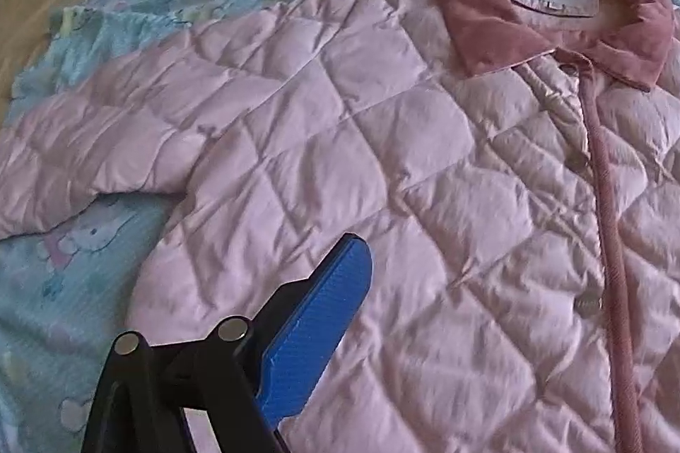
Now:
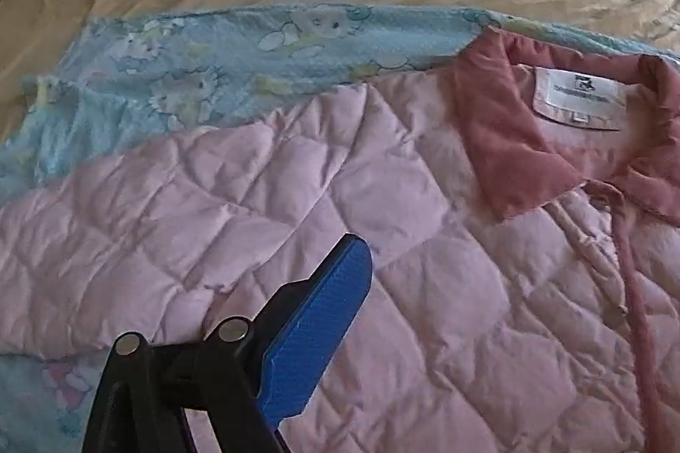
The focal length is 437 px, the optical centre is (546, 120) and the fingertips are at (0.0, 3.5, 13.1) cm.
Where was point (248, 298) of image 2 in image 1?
[235, 135]
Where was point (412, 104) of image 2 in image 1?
out of view
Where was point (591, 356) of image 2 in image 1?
[551, 194]
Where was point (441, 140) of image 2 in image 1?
[423, 14]
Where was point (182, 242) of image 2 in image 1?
[184, 95]
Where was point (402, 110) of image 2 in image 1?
out of view
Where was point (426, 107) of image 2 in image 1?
out of view
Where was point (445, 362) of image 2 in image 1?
[406, 190]
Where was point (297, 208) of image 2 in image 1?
[289, 66]
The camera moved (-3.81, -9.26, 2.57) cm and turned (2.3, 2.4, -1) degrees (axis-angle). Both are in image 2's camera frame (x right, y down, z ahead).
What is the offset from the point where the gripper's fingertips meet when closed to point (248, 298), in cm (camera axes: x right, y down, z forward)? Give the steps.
Match in image 1: (235, 135)
Lens distortion: too large to triangulate
Estimated depth ≈ 20.5 cm
Right of the camera ≈ -18.3 cm
Down from the camera ≈ 10.9 cm
From the fingertips = (right, down, depth) − fingertips = (-18.3, 10.9, 20.5) − (0.0, 3.5, 13.1) = (-18.3, 7.4, 7.4) cm
Between the fingers? no
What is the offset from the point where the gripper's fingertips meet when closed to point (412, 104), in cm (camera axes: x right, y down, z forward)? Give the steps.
Match in image 1: out of view, so can't triangulate
Estimated depth ≈ 34.0 cm
Right of the camera ≈ -10.8 cm
Down from the camera ≈ -1.3 cm
From the fingertips = (right, down, depth) − fingertips = (-10.8, -1.3, 34.0) − (0.0, 3.5, 13.1) = (-10.8, -4.8, 20.9) cm
Between the fingers? no
